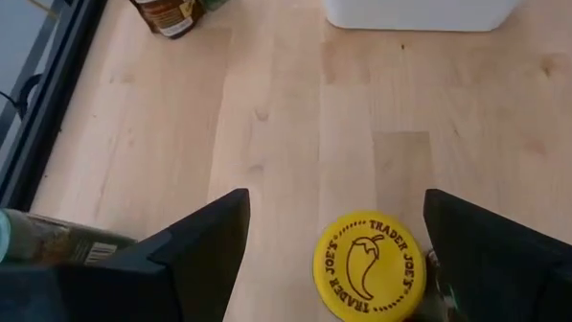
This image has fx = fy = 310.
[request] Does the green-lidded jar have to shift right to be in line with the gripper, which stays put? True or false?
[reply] true
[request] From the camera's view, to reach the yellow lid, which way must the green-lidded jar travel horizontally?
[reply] right
